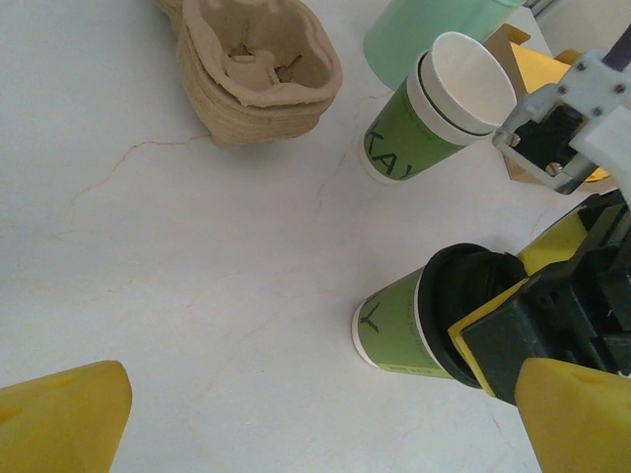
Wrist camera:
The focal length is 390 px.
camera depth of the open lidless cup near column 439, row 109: 29.1 centimetres
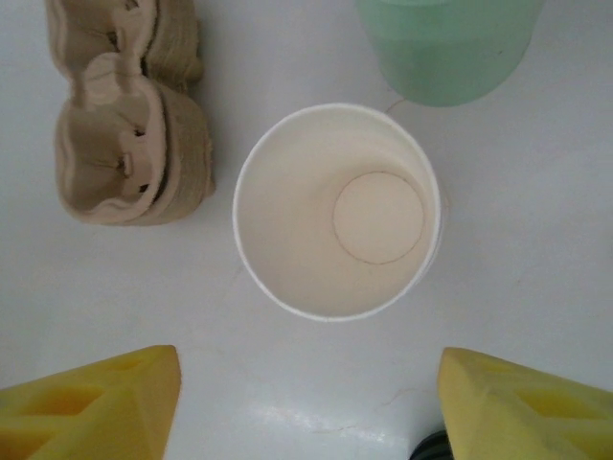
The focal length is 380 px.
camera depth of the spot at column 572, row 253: 24.3 centimetres
